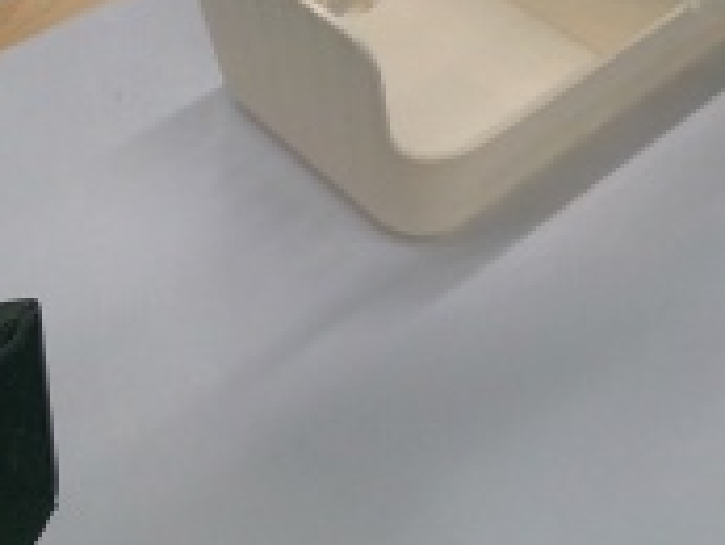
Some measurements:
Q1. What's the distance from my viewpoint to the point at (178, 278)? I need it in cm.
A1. 32.2 centimetres.

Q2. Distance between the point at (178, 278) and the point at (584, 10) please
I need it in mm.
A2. 202 millimetres.

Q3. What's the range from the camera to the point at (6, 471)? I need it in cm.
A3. 8.3 centimetres.

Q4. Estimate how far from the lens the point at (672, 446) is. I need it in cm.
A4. 27.6 centimetres.

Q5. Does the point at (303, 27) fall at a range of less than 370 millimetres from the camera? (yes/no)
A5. Yes.

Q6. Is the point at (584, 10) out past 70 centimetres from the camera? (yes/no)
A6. No.

